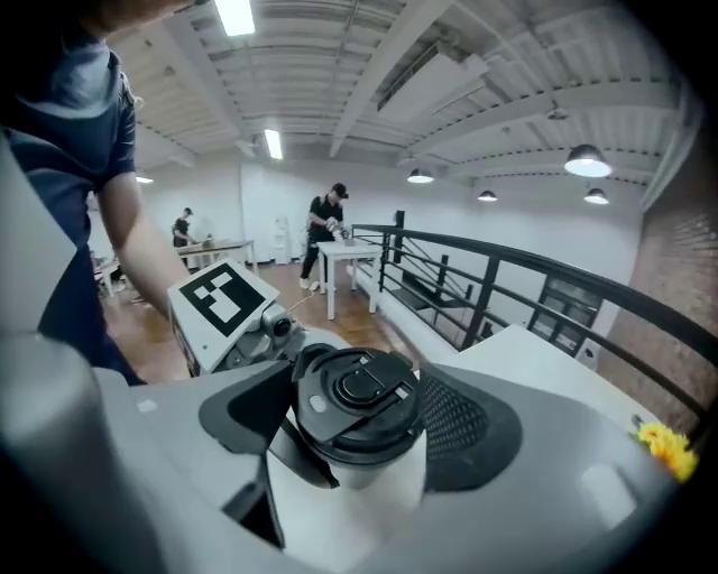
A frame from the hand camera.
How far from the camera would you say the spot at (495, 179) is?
389.5 centimeters
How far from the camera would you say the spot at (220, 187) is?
291.9 centimeters
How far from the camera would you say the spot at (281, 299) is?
217.9 centimeters
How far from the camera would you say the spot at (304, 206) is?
366.1 centimeters
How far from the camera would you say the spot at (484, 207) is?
451.9 centimeters
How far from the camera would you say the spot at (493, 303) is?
408.0 centimeters
